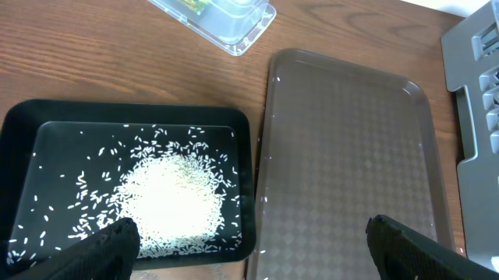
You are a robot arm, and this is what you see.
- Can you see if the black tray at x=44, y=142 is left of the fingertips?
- yes
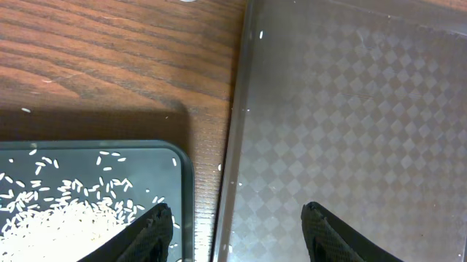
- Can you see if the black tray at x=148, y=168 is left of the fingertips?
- yes
